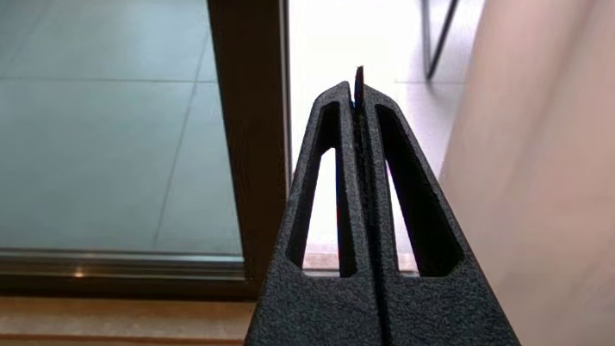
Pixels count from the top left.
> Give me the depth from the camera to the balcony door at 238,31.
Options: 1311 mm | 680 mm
680 mm
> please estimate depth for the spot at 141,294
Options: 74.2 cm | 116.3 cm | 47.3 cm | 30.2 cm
116.3 cm
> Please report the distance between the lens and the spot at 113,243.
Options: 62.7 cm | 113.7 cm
113.7 cm
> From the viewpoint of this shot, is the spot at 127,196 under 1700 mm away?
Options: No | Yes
Yes
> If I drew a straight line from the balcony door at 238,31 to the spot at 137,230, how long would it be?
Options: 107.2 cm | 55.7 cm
55.7 cm
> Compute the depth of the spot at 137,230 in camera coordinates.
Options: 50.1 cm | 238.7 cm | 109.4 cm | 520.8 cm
109.4 cm
